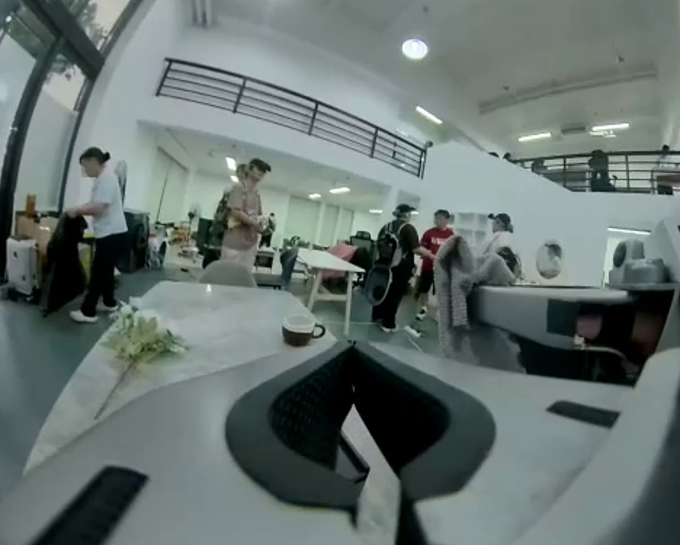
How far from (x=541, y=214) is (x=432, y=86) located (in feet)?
12.922

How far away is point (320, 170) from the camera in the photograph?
4130 millimetres

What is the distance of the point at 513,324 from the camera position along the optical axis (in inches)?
4.51

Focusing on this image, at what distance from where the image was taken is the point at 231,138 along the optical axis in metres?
3.073

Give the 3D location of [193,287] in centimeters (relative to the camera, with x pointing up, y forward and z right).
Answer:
(-8.1, 88.8, -64.3)

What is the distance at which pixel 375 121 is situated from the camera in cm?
401.1

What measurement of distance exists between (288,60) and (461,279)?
499.6 centimetres

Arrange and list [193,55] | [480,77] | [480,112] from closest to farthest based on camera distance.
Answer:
[193,55], [480,77], [480,112]

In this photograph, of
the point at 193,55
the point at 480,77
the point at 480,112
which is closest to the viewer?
the point at 193,55

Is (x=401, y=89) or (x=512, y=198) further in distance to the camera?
(x=401, y=89)

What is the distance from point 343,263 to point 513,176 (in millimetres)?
3440

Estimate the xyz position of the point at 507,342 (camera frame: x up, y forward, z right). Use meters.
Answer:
(-0.051, 0.124, 0.110)

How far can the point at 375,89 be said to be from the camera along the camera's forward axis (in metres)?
3.838

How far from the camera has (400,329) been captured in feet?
9.110

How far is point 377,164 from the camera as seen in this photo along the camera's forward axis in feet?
13.908

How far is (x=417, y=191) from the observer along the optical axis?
4728mm

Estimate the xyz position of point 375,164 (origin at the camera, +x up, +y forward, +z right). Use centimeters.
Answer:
(226.3, 422.3, 74.9)

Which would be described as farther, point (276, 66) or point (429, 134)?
point (429, 134)

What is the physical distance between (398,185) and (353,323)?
3317 mm

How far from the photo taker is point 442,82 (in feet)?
12.356

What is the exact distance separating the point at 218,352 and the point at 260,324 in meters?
0.208

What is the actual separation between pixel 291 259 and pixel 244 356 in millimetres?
1798

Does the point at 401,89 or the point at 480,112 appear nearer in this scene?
the point at 401,89
